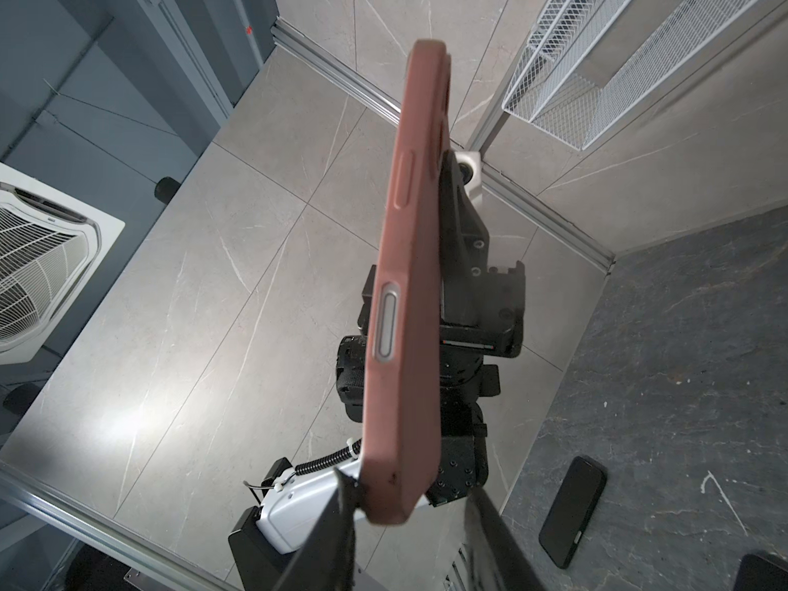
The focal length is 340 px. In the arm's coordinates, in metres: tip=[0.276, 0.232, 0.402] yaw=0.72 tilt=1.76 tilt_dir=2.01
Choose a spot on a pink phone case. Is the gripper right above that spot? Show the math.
Pink phone case: at (400, 424)
Spot straight below the gripper: (407, 500)
Error right in the picture ≈ 0.017 m (as if seen from straight overhead; perspective puts the point's pixel left of the landing spot)
Error up in the picture ≈ -0.005 m (as if seen from straight overhead; perspective puts the point's pixel above the landing spot)
Picture right, in the arm's axes = (cos(yaw), sin(yaw)) = (cos(0.72), sin(0.72)) = (0.752, 0.659)
Picture up, in the arm's axes = (-sin(yaw), cos(yaw)) = (-0.659, 0.752)
Move = error right × picture right + error up × picture up = 0.017 × (0.752, 0.659) + (-0.005) × (-0.659, 0.752) = (0.016, 0.007) m
New position = tip + move = (0.276, 0.232) + (0.016, 0.007) = (0.292, 0.239) m
Length of the move = √(0.016² + 0.007²) = 0.017 m
Lined up (within 0.02 m)? 0.017 < 0.02, so yes
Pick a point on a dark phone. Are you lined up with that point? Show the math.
Dark phone: at (773, 582)
Spot straight below the gripper: (407, 500)
Error right in the picture ≈ 0.011 m
Error up in the picture ≈ 0.179 m (as if seen from straight overhead; perspective puts the point's pixel below the landing spot)
Picture right, in the arm's axes = (cos(yaw), sin(yaw)) = (cos(0.72), sin(0.72)) = (0.752, 0.659)
Picture up, in the arm's axes = (-sin(yaw), cos(yaw)) = (-0.659, 0.752)
Move = error right × picture right + error up × picture up = 0.011 × (0.752, 0.659) + 0.179 × (-0.659, 0.752) = (-0.110, 0.142) m
New position = tip + move = (0.276, 0.232) + (-0.110, 0.142) = (0.166, 0.374) m
Length of the move = √((-0.110)² + 0.142²) = 0.180 m
Lined up (within 0.02 m)? 0.180 ≥ 0.02, so no
